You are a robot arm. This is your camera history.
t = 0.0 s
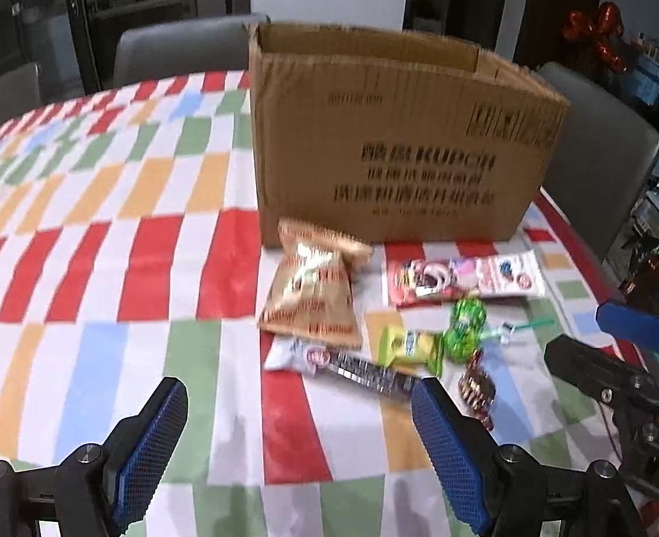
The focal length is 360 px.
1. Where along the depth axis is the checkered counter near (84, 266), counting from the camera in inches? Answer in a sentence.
The checkered counter near (84, 266) appears at a camera distance of 9.8 inches.
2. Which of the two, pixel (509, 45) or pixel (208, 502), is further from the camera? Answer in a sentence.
Ranking pixel (509, 45) and pixel (208, 502) by depth, the farther comes out as pixel (509, 45).
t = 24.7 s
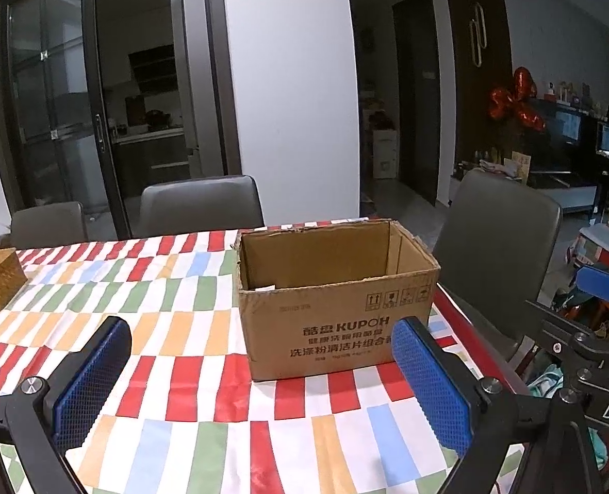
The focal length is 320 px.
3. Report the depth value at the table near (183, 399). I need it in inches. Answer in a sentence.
From the lens, the table near (183, 399) is about 13.9 inches away.
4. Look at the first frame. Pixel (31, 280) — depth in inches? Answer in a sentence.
The distance between the lens and pixel (31, 280) is 9.2 inches.
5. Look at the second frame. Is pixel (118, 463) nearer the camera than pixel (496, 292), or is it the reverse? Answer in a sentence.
Of pixel (118, 463) and pixel (496, 292), the camera is closer to pixel (118, 463).
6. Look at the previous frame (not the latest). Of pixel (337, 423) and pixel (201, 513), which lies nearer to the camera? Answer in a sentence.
In the comparison between pixel (337, 423) and pixel (201, 513), the closer to the camera is pixel (201, 513).
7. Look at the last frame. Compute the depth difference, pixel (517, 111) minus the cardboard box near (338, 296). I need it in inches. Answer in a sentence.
Seen from the camera, pixel (517, 111) lies further off than the cardboard box near (338, 296) by about 66.0 inches.
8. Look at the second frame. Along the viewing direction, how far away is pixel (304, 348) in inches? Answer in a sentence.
From where the picture was taken, pixel (304, 348) is about 14.3 inches away.
